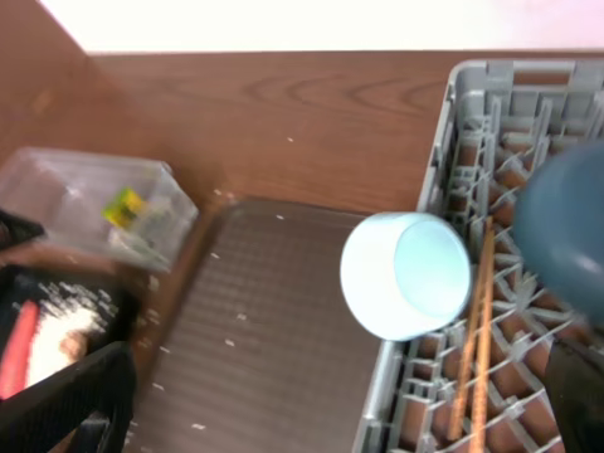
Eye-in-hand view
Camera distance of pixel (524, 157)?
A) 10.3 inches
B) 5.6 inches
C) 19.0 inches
C) 19.0 inches
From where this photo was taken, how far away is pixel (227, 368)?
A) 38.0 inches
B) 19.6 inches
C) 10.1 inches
B) 19.6 inches
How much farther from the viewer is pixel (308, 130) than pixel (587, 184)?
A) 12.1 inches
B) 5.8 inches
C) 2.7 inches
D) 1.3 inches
A) 12.1 inches
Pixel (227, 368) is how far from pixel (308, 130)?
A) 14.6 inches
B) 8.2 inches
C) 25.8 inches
A) 14.6 inches
